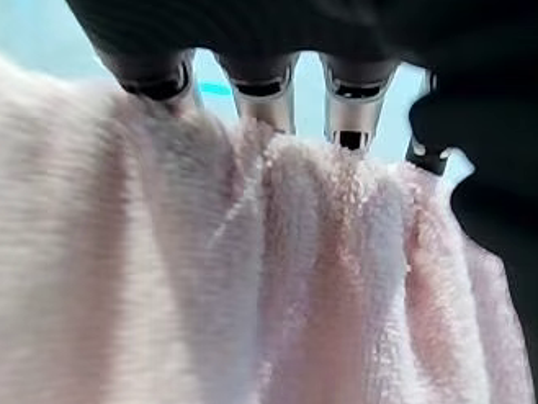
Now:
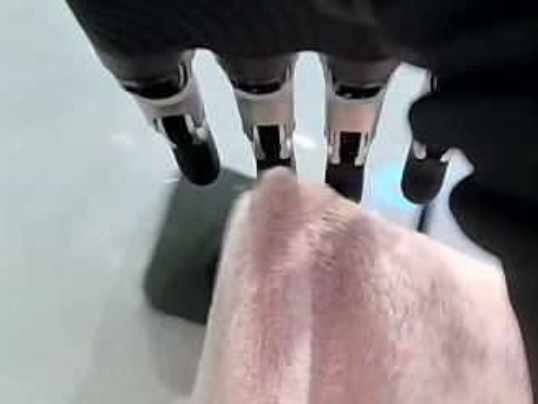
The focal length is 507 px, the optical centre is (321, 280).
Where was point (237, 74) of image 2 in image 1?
on the gripper
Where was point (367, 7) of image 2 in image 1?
on the gripper
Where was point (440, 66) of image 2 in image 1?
on the gripper
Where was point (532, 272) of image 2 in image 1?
on the gripper
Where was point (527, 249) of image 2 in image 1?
on the gripper
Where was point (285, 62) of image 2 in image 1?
on the gripper
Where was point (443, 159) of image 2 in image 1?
on the gripper
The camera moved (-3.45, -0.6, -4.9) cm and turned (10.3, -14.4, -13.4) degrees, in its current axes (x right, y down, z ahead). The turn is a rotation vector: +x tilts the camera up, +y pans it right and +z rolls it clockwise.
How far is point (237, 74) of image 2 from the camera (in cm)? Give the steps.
Same point in image 1: it moves with the camera, so can't triangulate
Depth by eye ~ 11.4 cm
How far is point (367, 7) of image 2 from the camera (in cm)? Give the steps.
Same point in image 1: it moves with the camera, so can't triangulate
Depth by eye ~ 6.4 cm
